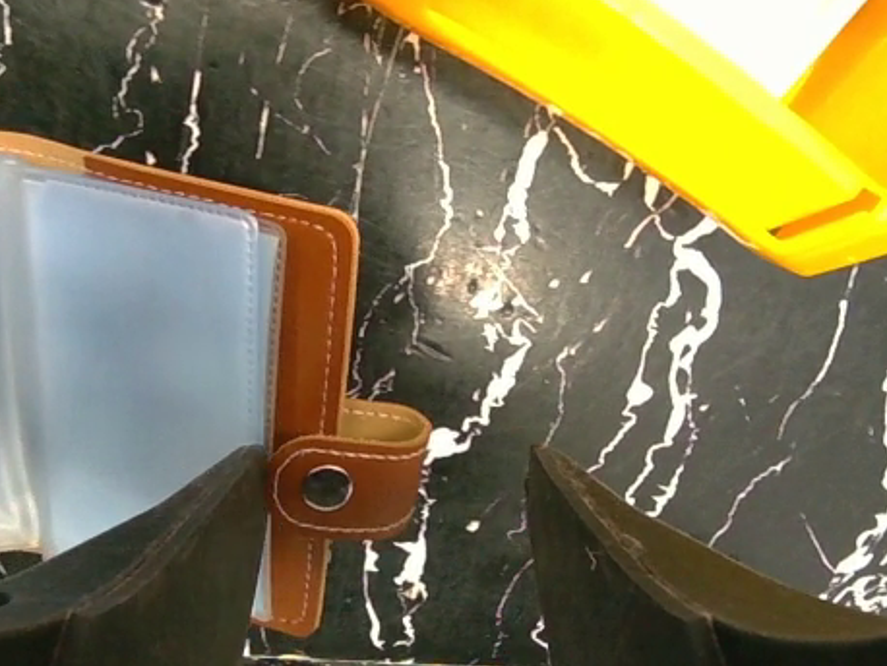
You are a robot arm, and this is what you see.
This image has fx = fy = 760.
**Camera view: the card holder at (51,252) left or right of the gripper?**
For the card holder at (51,252), it's left.

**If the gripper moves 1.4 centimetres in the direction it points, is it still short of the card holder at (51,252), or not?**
Yep

